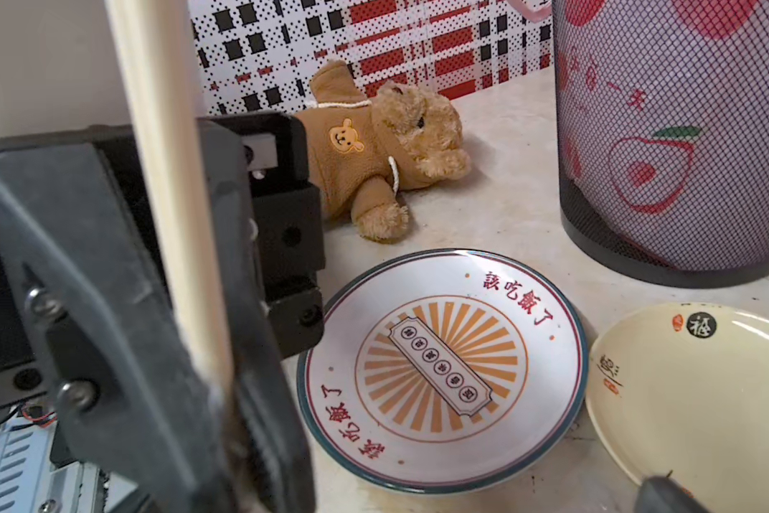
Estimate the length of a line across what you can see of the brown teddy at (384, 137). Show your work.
True size ~ 14.0 cm
Edges: (351, 218), (407, 85)
Size in pixels = sqrt((407 - 351)**2 + (218 - 85)**2) = 144 px
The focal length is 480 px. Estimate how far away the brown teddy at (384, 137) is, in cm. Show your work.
Depth = focal length * true size / size in pixels = 480 * 14.0 / 144 = 46.7 cm
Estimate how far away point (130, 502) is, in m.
0.094
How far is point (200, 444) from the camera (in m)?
0.067
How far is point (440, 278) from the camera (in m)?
0.409
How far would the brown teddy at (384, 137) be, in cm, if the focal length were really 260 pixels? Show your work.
Depth = focal length * true size / size in pixels = 260 * 14.0 / 144 = 25.3 cm
